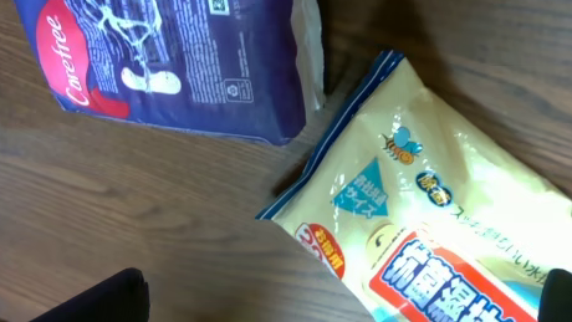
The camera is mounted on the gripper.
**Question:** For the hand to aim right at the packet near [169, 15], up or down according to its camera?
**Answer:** Up

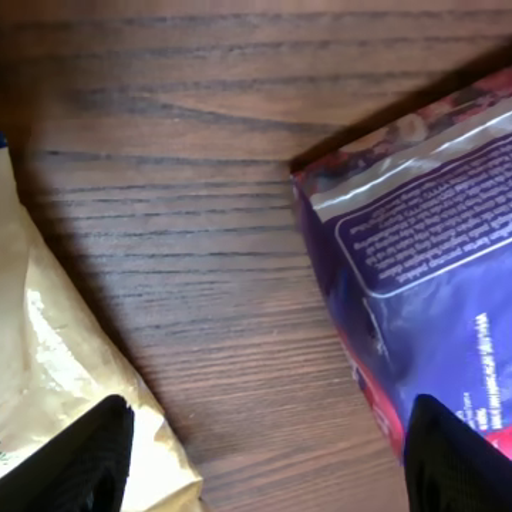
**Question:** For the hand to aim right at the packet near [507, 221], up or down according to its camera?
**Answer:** Up

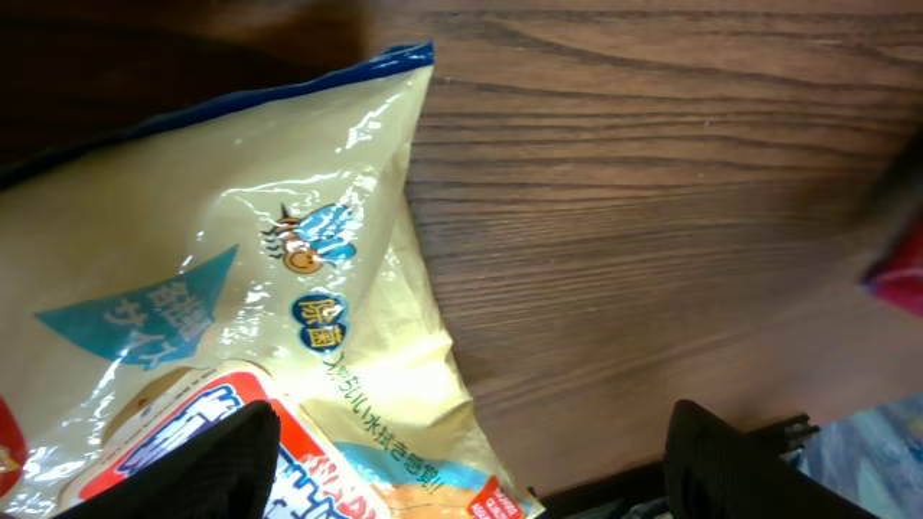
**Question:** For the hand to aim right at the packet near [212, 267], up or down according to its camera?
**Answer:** Up

